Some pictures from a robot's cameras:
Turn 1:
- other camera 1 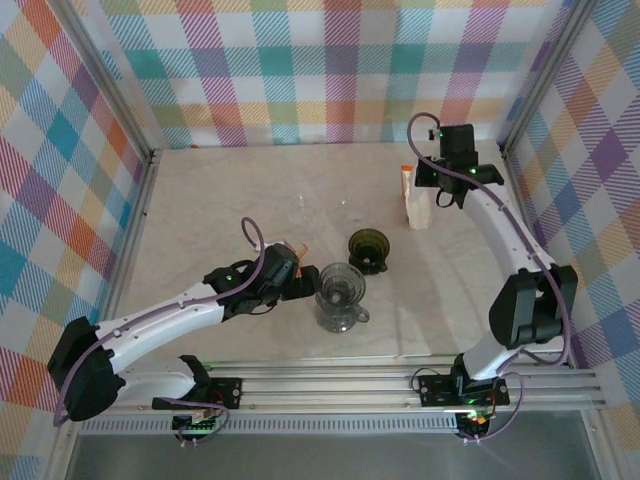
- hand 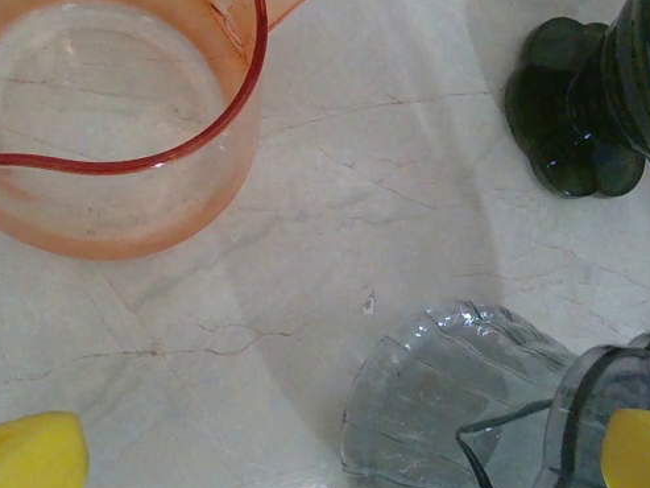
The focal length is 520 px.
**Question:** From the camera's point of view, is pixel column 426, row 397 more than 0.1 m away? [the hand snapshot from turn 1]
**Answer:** yes

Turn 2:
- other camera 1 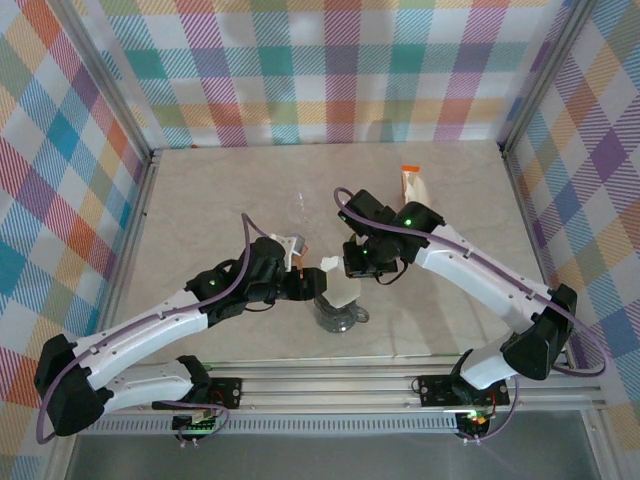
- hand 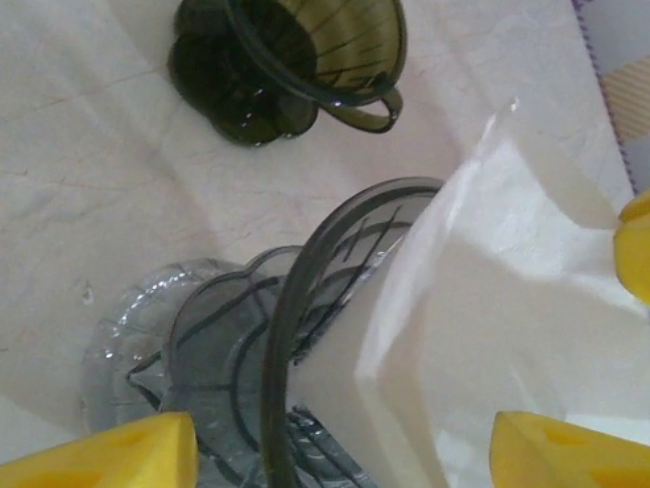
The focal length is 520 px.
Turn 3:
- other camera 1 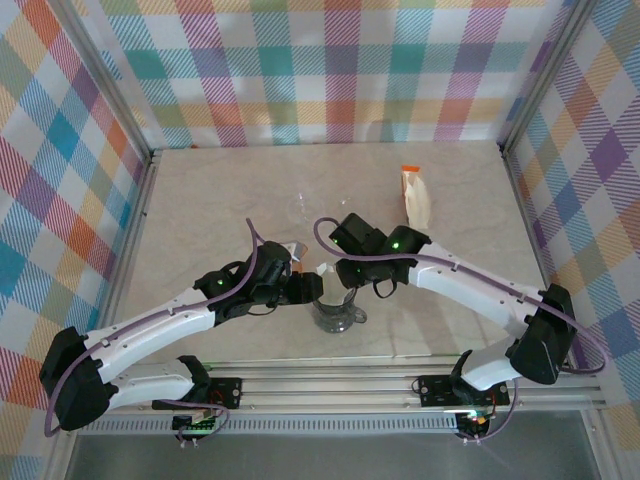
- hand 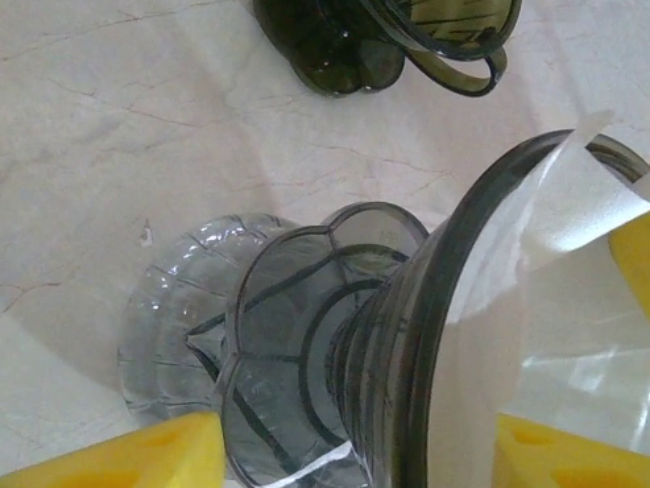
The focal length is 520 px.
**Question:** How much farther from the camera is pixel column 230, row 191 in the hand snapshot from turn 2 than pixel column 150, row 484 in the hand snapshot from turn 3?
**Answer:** 0.222 m

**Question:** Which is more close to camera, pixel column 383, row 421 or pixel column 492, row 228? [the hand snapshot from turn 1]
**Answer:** pixel column 383, row 421

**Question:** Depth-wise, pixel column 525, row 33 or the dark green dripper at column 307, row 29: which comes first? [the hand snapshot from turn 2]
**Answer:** the dark green dripper at column 307, row 29

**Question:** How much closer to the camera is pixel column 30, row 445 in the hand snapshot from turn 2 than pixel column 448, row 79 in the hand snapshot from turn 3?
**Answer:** 0.040 m

